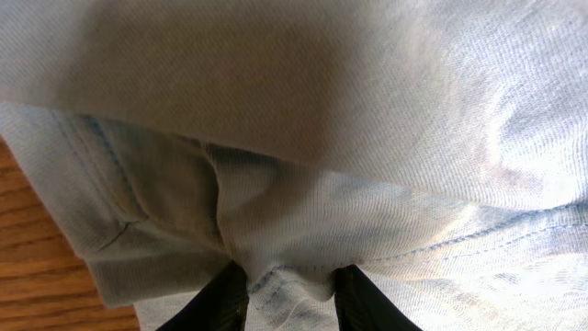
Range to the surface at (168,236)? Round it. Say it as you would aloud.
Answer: Nine centimetres
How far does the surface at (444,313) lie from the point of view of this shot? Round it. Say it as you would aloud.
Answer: Eleven centimetres
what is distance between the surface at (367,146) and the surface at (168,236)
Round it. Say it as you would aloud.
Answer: Six centimetres
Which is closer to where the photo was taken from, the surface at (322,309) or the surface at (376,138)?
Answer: The surface at (376,138)
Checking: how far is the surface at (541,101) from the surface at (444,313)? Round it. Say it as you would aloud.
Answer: Eight centimetres
